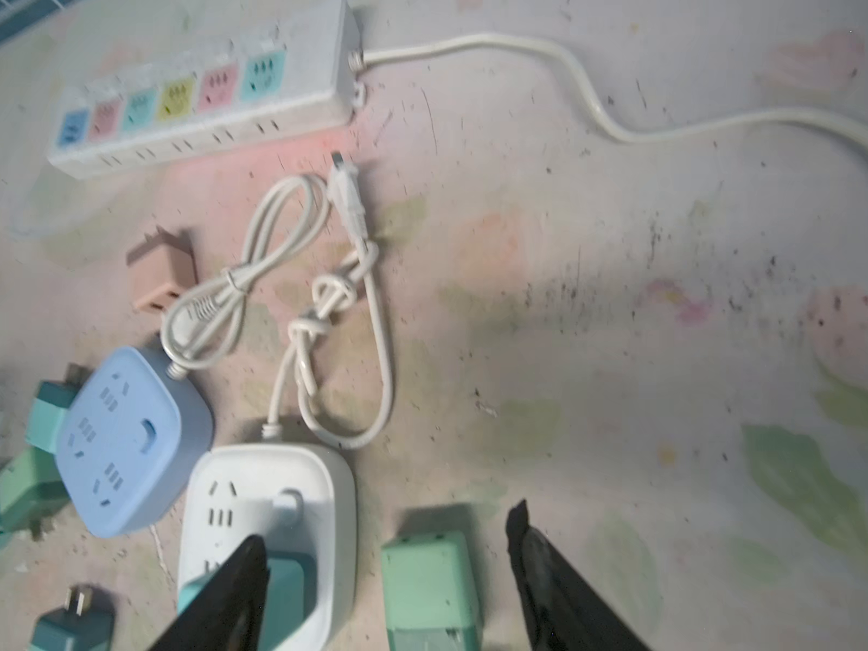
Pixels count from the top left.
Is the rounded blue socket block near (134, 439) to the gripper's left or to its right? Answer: It's left for the rounded blue socket block near (134, 439).
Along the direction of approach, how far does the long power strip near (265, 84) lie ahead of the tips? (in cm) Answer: 25.8 cm forward.
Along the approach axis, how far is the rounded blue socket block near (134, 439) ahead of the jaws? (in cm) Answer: About 12.6 cm, forward only.
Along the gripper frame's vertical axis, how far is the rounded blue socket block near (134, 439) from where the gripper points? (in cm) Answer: For the arm to point straight at the rounded blue socket block near (134, 439), its up/down shift in the gripper's frame is 7.8 cm down.
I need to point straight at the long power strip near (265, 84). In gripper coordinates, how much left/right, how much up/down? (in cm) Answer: The alignment correction needed for the long power strip near (265, 84) in the tool frame is 9.1 cm left and 12.3 cm up.
